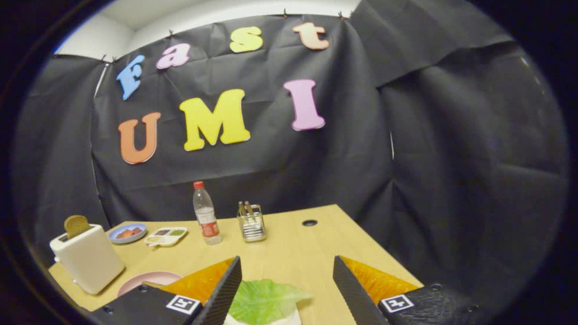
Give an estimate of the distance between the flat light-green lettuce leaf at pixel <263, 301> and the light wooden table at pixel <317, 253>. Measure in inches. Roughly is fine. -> 8 in
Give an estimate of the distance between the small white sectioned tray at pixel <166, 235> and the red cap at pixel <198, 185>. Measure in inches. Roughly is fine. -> 12 in
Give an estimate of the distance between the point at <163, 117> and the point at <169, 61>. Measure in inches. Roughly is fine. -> 17 in
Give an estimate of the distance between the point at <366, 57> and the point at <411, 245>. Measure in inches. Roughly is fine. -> 48 in
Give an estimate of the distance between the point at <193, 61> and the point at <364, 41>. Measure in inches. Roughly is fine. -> 40 in
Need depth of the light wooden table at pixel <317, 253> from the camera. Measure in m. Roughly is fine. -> 0.40 m
